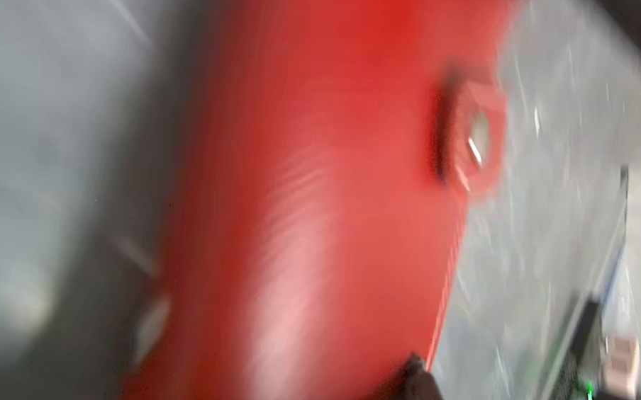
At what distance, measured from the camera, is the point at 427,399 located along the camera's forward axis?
9.1 cm

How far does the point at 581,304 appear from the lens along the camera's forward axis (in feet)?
1.10

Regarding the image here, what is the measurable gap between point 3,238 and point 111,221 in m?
0.01

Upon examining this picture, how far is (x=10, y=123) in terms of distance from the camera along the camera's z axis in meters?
0.05

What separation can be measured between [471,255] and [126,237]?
0.394 feet

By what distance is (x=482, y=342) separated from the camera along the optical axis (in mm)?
174

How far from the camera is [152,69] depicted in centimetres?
6.0

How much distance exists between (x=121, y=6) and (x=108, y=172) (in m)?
0.02

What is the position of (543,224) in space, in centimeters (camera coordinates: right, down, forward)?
(11.0, 1.1, 22.5)

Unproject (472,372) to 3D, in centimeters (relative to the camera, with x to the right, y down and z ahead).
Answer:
(5.4, 5.5, 16.9)

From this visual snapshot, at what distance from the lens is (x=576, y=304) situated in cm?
31.6

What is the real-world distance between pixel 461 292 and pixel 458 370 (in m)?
0.03

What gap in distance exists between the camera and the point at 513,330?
0.20 m

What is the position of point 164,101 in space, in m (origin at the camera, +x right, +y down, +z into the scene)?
(-0.019, -0.012, 0.062)

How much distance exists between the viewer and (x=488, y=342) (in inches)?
7.06

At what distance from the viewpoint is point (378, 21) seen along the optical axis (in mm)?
73

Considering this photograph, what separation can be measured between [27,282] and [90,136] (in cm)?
1.5
